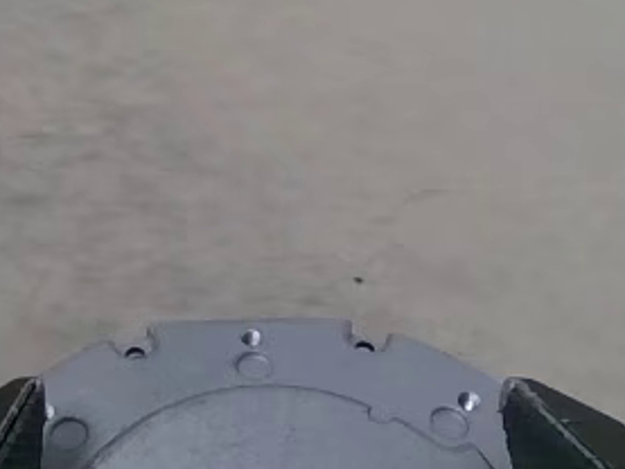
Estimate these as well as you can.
Say the depth of the point at (80, 436).
107 mm
How far into the scene is the point at (5, 305), counting from the camera?
159 mm
Please tell me the depth of the point at (172, 138) as seen from the camera.
202 mm
which one closer to camera, the point at (125, 260) or the point at (208, 334)?
the point at (208, 334)
What is the distance between the camera and the point at (80, 165)?
191 mm
How much is the distance from the point at (172, 138) to the point at (80, 436)?
106 mm
Quick one: depth of the point at (195, 39)?
232 mm
